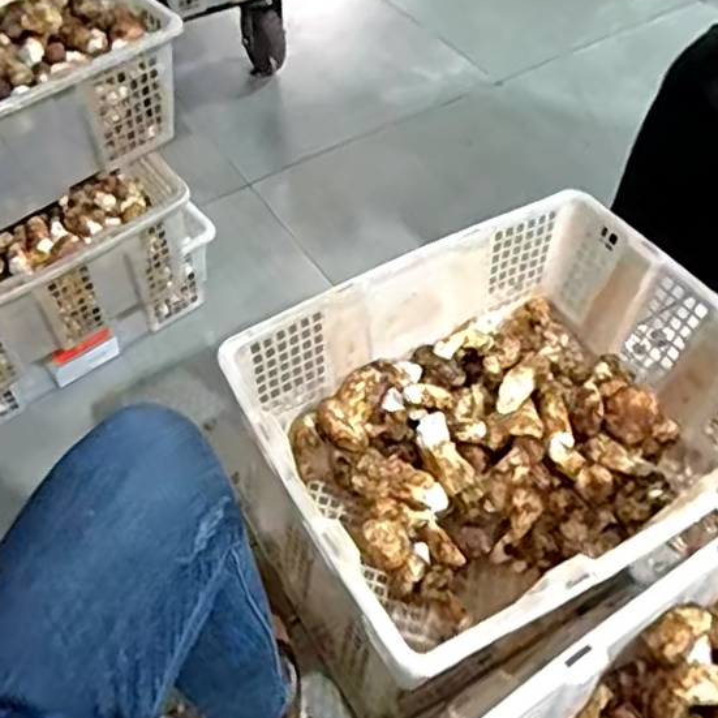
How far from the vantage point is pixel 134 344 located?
1.133m

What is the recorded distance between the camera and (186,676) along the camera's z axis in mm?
622

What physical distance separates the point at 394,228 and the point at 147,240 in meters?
0.452

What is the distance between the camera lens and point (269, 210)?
1.260 m

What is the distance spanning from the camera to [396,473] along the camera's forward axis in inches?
31.28

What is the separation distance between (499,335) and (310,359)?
0.219 metres

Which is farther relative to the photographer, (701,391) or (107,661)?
(701,391)

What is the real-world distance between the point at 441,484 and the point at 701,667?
0.836ft

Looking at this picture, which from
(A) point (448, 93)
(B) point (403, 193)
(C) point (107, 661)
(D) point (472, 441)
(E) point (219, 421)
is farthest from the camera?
(A) point (448, 93)

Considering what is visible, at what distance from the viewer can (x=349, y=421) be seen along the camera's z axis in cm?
84.2

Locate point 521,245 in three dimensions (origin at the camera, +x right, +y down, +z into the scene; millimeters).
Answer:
(187, -133, 911)

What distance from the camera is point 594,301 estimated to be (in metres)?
0.939

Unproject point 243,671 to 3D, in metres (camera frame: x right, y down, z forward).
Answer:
(-0.097, 0.253, 0.654)

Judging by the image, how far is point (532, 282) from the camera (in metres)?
0.976

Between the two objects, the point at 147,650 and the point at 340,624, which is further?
the point at 340,624

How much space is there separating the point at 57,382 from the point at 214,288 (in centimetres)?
28.2

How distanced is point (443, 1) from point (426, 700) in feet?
4.392

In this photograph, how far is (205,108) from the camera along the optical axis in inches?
56.02

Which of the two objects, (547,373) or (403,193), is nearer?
(547,373)

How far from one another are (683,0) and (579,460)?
4.565 ft

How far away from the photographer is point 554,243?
932 millimetres

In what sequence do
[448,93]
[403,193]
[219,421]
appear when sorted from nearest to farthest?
[219,421] < [403,193] < [448,93]

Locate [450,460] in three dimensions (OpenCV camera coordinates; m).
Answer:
(0.087, 0.098, 0.789)
